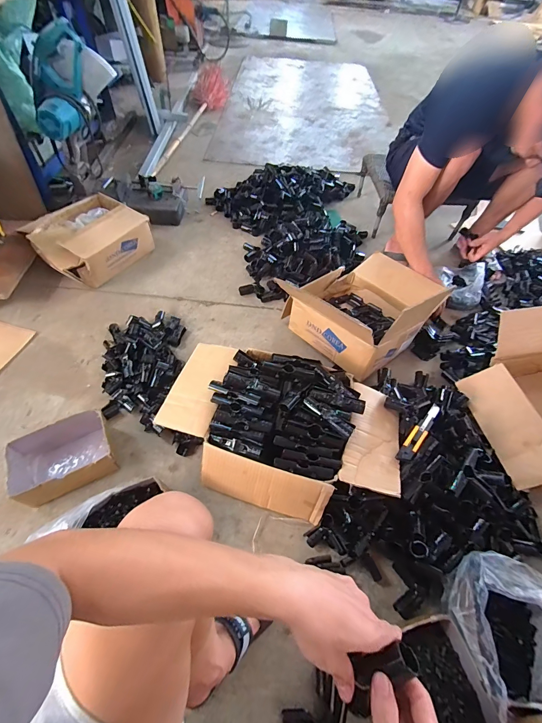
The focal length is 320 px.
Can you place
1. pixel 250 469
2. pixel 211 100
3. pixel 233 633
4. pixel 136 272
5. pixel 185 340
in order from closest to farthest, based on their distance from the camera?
1. pixel 233 633
2. pixel 250 469
3. pixel 185 340
4. pixel 136 272
5. pixel 211 100

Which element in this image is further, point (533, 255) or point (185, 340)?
point (533, 255)

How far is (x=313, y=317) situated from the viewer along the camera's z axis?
96.6 centimetres

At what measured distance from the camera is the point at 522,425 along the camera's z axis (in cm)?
83.8

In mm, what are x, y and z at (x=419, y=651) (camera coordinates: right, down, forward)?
(275, 538, 590)

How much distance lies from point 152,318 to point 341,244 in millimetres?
817

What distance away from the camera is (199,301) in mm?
1173

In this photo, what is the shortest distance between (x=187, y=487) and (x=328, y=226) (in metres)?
1.154

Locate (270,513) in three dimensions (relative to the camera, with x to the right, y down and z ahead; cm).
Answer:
(-0.2, 36.9, 77.4)

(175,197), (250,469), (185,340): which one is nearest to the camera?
(250,469)

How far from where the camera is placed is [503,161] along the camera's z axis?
117.0 centimetres

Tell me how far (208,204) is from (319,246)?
0.667m

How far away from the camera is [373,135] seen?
2.277m

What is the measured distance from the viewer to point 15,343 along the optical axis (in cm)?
101.2

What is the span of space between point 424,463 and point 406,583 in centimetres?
25.4

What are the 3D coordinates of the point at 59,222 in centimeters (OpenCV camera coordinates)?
(-80.7, -52.9, 121.6)

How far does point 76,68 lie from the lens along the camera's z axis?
1103 mm

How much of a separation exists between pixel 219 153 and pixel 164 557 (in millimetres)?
2227

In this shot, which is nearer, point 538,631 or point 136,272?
point 538,631

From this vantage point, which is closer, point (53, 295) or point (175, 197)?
point (53, 295)

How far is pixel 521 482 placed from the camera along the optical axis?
809 millimetres

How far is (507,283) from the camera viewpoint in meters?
1.352

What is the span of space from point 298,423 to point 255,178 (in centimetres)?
133.8
